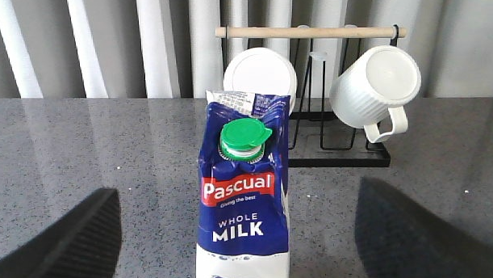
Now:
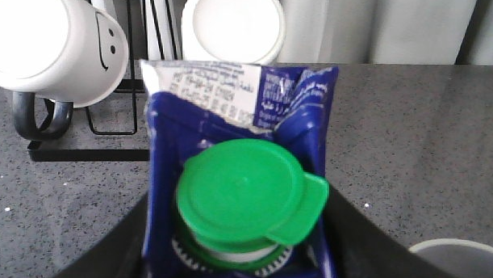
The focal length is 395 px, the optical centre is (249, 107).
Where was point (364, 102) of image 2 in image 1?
[438, 125]
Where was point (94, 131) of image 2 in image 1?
hidden
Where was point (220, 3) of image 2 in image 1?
[380, 63]
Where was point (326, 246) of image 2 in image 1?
on the gripper
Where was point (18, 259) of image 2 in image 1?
hidden
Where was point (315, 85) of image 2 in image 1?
moved
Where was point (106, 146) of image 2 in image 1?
hidden
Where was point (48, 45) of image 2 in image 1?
[281, 90]
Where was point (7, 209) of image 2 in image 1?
hidden
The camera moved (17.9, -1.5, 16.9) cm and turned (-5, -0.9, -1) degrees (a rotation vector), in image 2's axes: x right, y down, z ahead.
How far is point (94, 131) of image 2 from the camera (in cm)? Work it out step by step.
Same point in image 1: hidden, so can't triangulate
Estimated depth ≈ 39.0 cm
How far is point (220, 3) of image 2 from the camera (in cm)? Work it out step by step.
Same point in image 1: (380, 63)
Lens distortion: small
Corrected for the turn = (380, 63) rotated by (5, 0.9, 1) degrees = (390, 30)
Parallax in x = 390 - 220 = 170 px
Pixels from centre = 390 - 249 = 141 px
Depth = (focal length × move right - pixels from centre × move ahead) / parallax = (395 × 17.9 - 141 × 16.9) / 170 = (7070.5 - 2382.9) / 170 = 4687.6 / 170 = 27.6 cm
